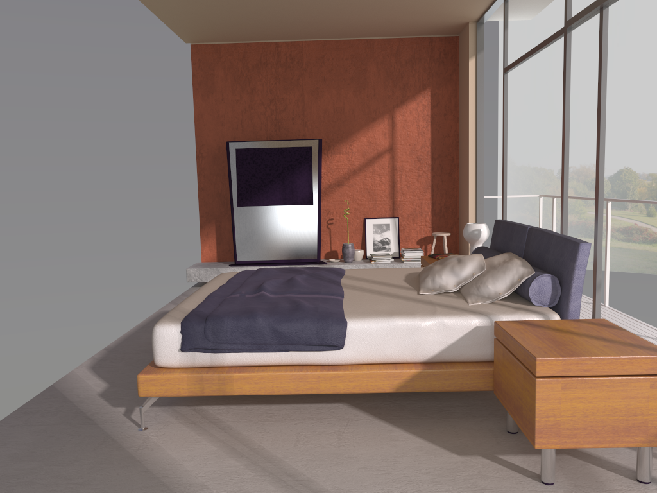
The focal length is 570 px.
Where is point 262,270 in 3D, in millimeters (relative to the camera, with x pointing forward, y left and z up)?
(4512, 527, -191)

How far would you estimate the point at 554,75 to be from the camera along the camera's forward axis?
22.5 metres

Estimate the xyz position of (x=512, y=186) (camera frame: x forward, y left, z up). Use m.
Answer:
(24.03, -7.76, 2.53)

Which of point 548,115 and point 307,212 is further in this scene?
point 548,115

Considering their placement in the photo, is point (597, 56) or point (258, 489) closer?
point (258, 489)

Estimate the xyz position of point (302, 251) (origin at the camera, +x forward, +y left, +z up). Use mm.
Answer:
(7219, 330, -61)

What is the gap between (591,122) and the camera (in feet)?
71.4

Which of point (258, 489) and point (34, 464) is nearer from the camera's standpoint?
point (258, 489)

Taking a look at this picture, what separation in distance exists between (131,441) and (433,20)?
571cm

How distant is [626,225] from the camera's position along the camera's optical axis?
21318 mm

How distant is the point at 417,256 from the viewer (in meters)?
7.14

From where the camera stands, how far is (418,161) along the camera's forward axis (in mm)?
7544

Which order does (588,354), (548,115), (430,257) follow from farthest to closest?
(548,115), (430,257), (588,354)

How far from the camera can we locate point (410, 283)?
13.3ft

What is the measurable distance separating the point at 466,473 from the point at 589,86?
22.5 meters

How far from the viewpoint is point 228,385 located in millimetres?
3016

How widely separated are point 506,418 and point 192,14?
209 inches

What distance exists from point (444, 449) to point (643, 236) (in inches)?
842

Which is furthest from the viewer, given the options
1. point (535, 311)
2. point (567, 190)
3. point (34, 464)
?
point (567, 190)

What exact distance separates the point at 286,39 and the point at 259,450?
5.88 metres

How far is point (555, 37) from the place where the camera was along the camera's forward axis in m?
4.49

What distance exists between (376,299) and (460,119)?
179 inches

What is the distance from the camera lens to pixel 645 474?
7.81 feet
